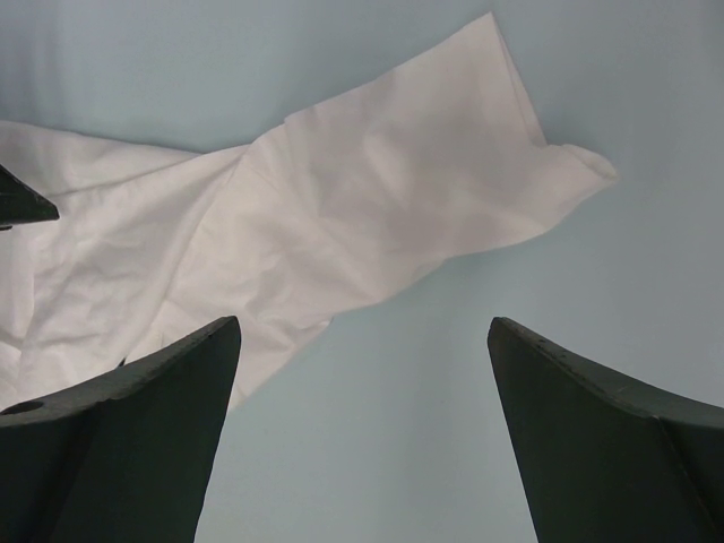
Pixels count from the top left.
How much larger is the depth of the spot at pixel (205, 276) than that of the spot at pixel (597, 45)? Measured from the camera, the spot at pixel (205, 276) sits behind the spot at pixel (597, 45) by 9.0 centimetres.
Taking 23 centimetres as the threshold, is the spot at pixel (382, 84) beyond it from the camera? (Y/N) Y
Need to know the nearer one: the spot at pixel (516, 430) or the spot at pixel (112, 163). Of the spot at pixel (516, 430) and the spot at pixel (112, 163), the one in front from the camera's view is the spot at pixel (516, 430).
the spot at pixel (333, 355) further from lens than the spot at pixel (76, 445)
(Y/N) Y
